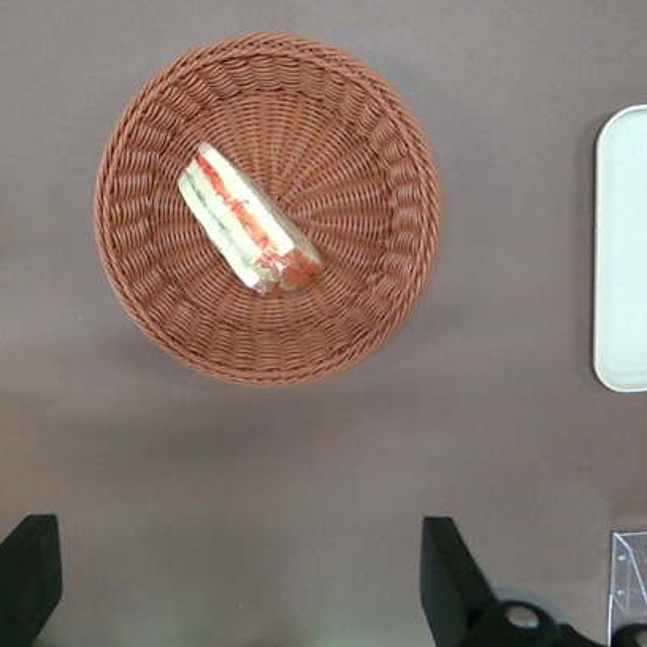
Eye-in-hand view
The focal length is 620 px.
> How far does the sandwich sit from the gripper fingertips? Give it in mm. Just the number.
334
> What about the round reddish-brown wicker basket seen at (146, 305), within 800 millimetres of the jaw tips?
Yep
